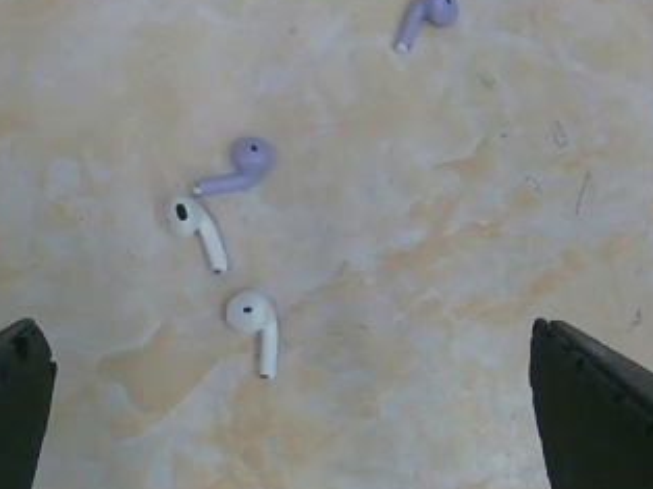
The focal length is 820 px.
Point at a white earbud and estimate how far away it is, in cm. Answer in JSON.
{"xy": [250, 311], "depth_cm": 29.9}
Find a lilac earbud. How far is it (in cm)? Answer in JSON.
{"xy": [435, 7], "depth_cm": 32.9}
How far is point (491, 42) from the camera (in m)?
0.341
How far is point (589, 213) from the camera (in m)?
0.332
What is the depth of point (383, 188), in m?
0.320
